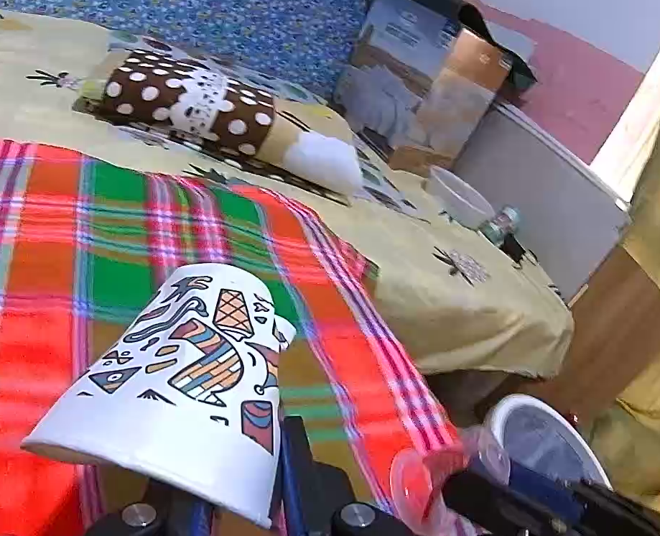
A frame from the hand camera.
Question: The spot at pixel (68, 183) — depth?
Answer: ~28.9 centimetres.

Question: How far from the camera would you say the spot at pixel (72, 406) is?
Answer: ~8.4 centimetres.

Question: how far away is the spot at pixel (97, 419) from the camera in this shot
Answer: ~8.1 centimetres.

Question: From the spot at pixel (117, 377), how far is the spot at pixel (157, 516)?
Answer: ~3.7 centimetres.

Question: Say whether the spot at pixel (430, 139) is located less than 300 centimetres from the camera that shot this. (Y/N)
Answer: Y.

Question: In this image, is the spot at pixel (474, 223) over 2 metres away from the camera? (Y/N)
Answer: N.

